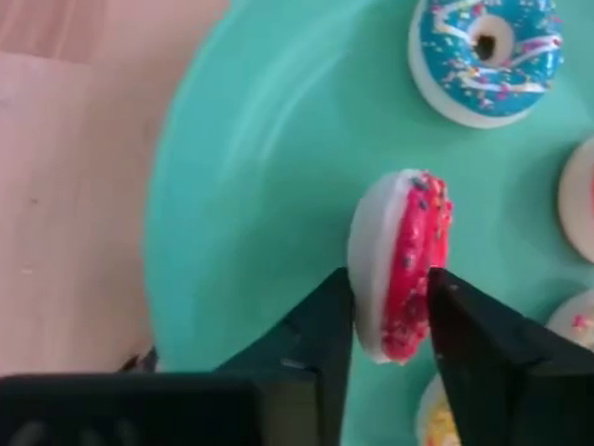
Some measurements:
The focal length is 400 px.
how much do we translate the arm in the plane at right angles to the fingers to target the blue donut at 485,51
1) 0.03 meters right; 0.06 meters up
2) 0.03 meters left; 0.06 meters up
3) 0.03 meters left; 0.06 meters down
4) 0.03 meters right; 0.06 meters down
1
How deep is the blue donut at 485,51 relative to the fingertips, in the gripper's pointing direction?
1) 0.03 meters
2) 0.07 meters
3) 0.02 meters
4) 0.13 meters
1
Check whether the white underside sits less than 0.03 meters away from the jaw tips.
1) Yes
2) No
1
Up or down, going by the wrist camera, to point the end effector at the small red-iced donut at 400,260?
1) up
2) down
1
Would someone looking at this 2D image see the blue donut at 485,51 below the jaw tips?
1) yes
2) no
2
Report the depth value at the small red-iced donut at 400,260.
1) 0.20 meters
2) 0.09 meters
2
